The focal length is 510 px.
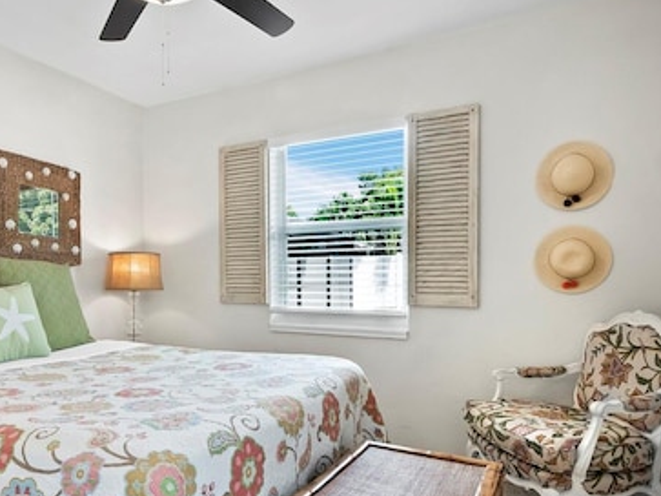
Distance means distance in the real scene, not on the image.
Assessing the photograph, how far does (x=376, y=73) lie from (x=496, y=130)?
33.3 inches

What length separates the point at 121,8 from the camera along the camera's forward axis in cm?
208

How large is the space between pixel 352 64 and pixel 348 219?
1.02 m

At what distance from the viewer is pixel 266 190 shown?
370cm

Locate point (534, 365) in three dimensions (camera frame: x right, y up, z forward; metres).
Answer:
(1.09, -0.66, 3.00)

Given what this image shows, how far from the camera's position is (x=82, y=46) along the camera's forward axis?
3.04 metres

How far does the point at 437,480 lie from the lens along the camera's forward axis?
1657 mm

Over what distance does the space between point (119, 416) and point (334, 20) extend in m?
2.46

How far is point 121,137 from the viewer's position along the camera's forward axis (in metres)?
3.92

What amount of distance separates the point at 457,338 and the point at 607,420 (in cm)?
96

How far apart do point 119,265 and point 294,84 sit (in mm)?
1814

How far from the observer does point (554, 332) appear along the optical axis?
2981 mm

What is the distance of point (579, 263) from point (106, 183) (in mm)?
3173

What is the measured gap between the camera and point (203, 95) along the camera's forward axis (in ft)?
13.0

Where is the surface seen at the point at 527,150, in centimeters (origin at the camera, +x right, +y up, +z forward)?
(105, 53, 309)

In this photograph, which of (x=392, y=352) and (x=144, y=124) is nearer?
(x=392, y=352)

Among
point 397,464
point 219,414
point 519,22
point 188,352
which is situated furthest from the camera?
point 519,22

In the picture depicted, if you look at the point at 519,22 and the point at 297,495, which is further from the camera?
the point at 519,22

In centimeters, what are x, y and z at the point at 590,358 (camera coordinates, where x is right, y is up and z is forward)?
(125, -55, 273)

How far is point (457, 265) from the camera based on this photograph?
318cm

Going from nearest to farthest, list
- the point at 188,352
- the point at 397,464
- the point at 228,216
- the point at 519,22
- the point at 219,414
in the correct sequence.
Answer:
the point at 219,414, the point at 397,464, the point at 188,352, the point at 519,22, the point at 228,216

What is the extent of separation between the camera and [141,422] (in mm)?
1330

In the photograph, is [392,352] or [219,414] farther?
[392,352]
